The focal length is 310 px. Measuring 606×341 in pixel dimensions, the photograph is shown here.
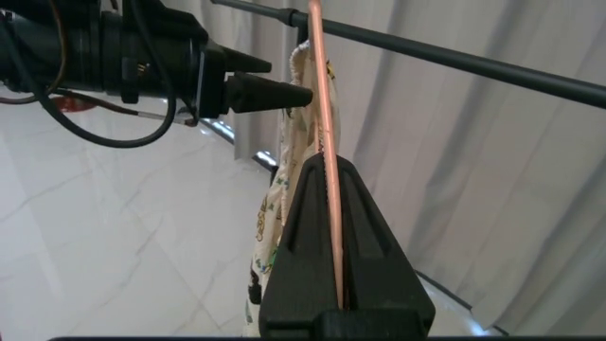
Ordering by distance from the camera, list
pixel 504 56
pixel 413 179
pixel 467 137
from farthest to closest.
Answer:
pixel 413 179, pixel 467 137, pixel 504 56

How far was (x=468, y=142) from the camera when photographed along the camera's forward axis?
119.5 centimetres

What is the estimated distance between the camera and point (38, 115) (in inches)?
94.80

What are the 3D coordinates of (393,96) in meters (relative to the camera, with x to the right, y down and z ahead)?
(0.408, -0.334, 1.356)

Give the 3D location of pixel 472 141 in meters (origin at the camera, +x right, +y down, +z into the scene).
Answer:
(0.667, -0.116, 1.184)

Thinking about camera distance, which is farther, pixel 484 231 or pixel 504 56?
pixel 484 231

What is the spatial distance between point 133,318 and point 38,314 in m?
0.334

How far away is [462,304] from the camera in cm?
142.2

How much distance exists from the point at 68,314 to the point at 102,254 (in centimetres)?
30.4

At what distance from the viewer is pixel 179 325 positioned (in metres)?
1.165

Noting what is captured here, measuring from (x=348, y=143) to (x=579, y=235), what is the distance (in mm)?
963

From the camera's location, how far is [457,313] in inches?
54.66

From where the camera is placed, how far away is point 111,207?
5.409ft

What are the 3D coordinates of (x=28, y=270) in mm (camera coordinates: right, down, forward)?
(-1133, 411, 1252)

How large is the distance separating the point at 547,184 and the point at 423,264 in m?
0.679

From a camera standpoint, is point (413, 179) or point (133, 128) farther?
point (133, 128)

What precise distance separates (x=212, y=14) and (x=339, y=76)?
1.080 metres

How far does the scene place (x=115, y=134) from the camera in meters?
2.246

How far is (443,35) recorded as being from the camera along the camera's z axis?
1.126m

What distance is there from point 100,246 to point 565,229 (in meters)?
1.899

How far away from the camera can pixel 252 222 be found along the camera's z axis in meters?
1.729

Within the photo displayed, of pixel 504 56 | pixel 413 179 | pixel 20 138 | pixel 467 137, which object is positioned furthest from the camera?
pixel 20 138

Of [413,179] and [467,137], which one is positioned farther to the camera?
[413,179]
